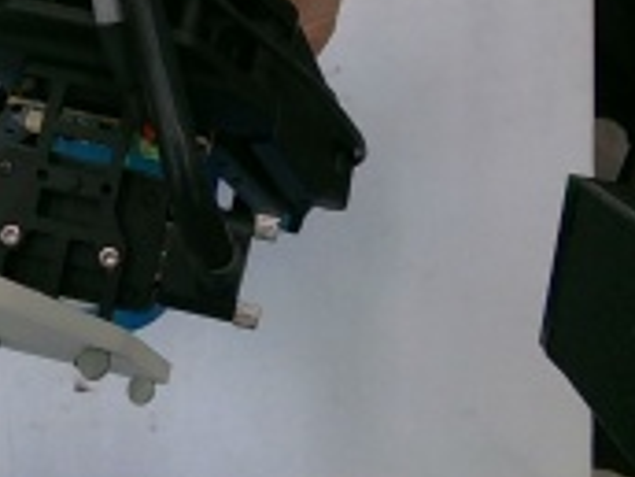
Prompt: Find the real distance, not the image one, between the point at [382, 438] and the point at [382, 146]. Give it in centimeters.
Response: approximately 15.0 centimeters

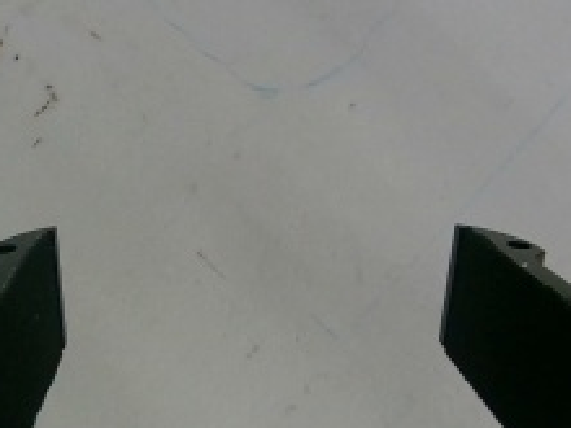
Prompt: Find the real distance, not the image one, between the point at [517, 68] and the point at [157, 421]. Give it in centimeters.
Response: approximately 20.3 centimeters

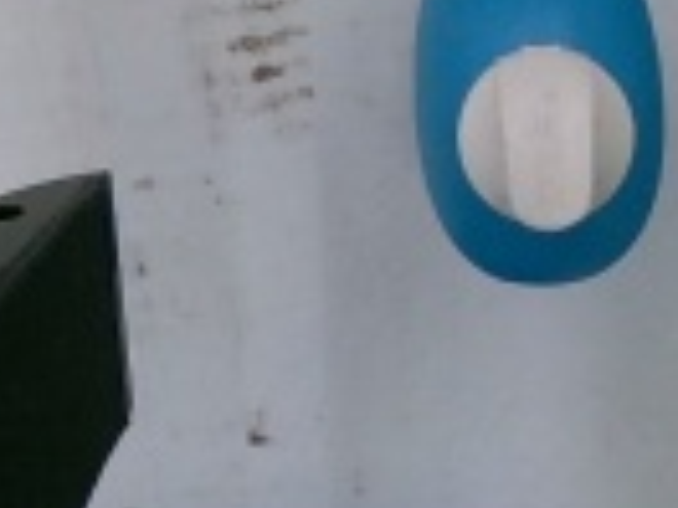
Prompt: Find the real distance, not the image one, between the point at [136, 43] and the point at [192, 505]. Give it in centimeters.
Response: approximately 17.5 centimeters

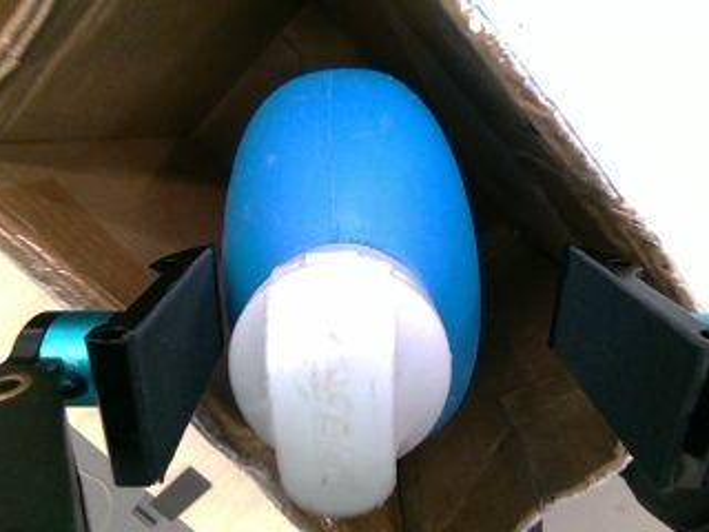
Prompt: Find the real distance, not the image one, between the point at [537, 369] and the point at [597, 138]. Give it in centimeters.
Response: approximately 15.2 centimeters

